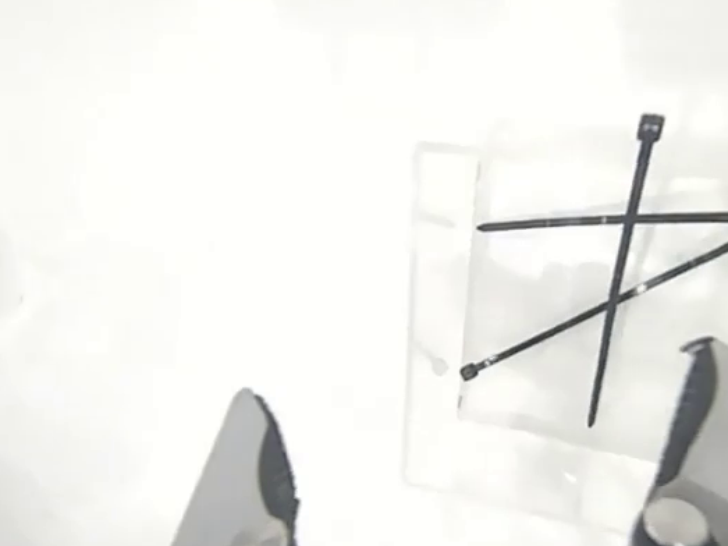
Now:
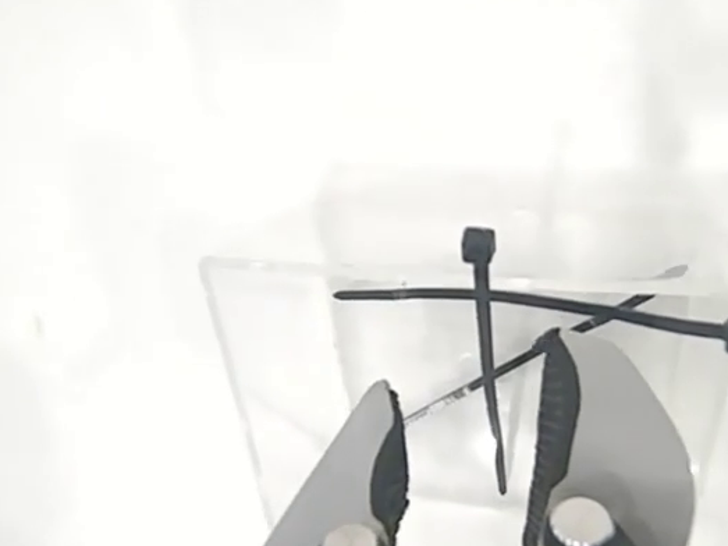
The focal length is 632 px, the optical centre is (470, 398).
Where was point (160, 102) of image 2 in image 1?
[373, 59]
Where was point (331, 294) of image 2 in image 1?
[476, 228]
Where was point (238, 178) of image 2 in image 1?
[421, 124]
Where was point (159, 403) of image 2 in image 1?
[296, 322]
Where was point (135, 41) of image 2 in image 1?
[366, 11]
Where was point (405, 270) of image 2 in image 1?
[544, 210]
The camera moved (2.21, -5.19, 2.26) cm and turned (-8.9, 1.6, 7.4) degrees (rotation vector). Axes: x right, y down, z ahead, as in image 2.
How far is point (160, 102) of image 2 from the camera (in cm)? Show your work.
Match in image 1: (373, 59)
Lens distortion: small
Corrected for the turn = (373, 59) rotated by (8.9, -1.6, -7.4) degrees = (289, -63)
Shift in y = -63 - 102 = -165 px
Pixels from centre = -63 - 398 = -461 px
Depth = (focal length × move down - pixels from centre × move ahead) / shift = (632 × (-5.19) - (-461) × 2.26) / (-165) = (-3280.08 - (-1041.86)) / (-165) = -2238.22 / (-165) = 13.6 cm
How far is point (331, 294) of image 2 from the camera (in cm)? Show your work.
Match in image 1: (476, 228)
Lens distortion: small
Corrected for the turn = (476, 228) rotated by (8.9, -1.6, -7.4) degrees = (428, 119)
Shift in y = 119 - 294 = -175 px
Pixels from centre = 119 - 398 = -279 px
Depth = (focal length × move down - pixels from centre × move ahead) / shift = (632 × (-5.19) - (-279) × 2.26) / (-175) = (-3280.08 - (-630.54)) / (-175) = -2649.54 / (-175) = 15.1 cm
